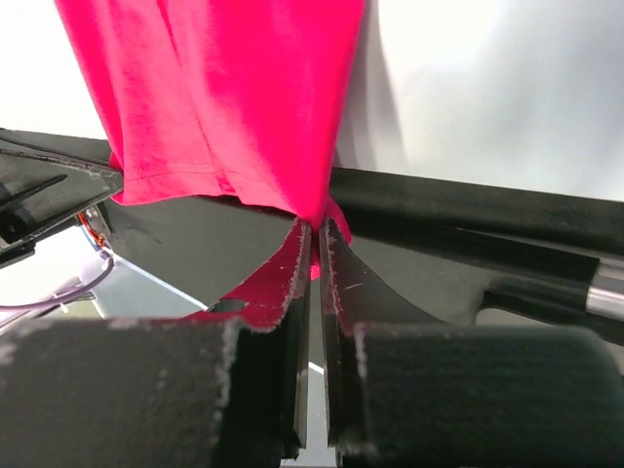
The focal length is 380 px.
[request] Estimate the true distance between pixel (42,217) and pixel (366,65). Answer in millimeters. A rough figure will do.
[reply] 231
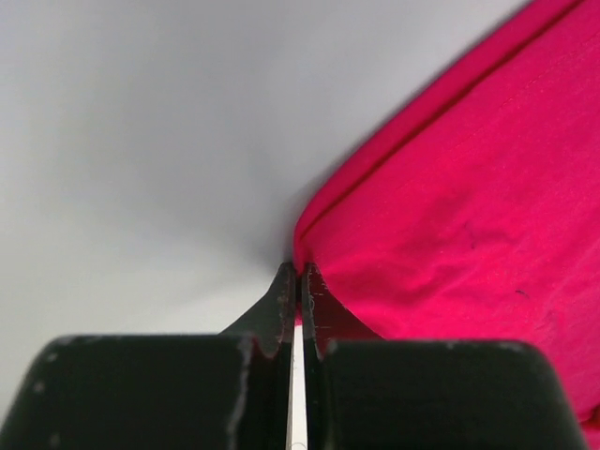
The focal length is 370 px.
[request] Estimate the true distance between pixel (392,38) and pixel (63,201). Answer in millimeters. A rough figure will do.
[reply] 112
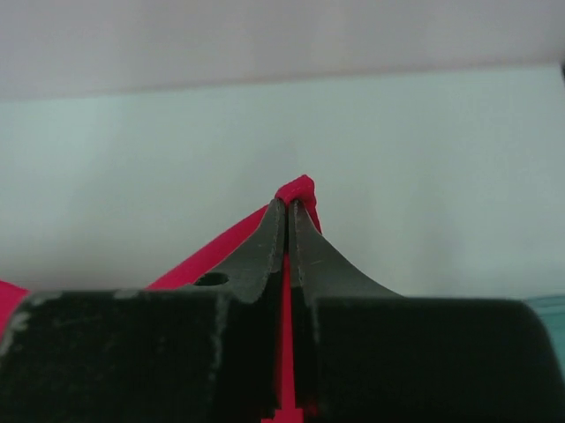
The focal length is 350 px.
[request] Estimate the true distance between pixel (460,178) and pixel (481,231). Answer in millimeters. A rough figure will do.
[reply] 104
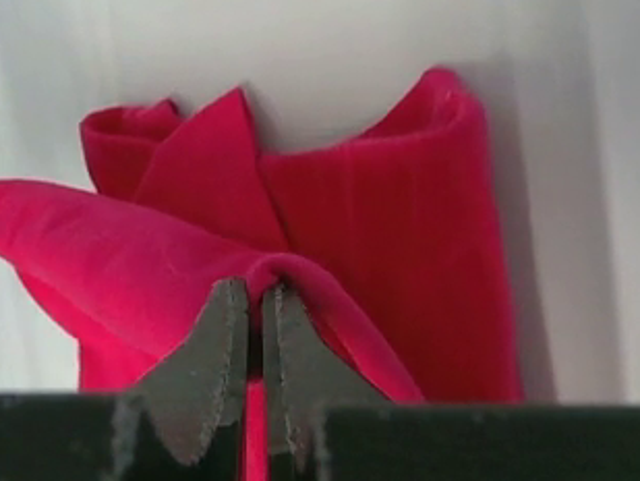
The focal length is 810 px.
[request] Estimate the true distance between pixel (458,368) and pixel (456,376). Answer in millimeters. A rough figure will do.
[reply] 3
